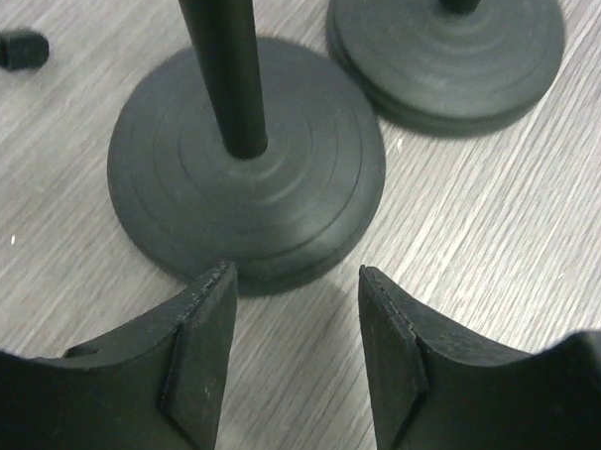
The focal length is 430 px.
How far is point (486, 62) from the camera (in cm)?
18.2
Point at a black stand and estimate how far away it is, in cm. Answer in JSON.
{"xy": [246, 154], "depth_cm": 15.6}
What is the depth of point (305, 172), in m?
0.165
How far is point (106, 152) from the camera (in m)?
0.182
